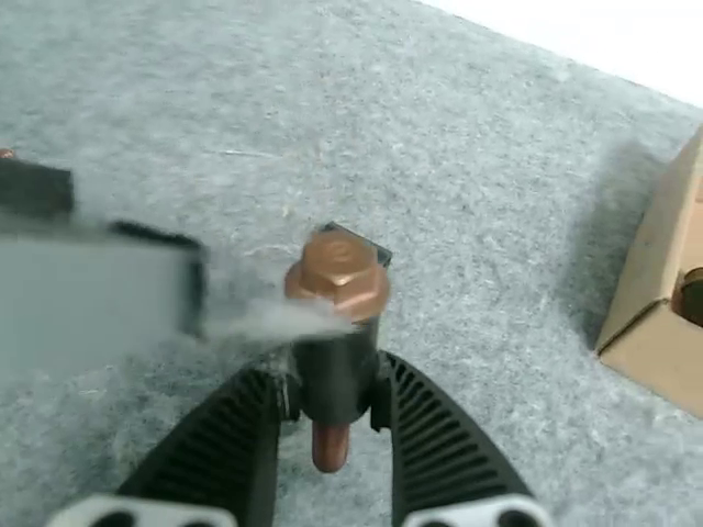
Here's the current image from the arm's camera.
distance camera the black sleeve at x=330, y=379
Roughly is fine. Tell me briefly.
10 centimeters from the camera.
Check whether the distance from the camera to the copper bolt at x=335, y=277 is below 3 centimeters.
no
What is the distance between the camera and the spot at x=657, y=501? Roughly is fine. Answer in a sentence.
I'd say 19 centimeters.
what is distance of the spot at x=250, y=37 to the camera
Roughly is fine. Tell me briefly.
Around 35 centimeters.
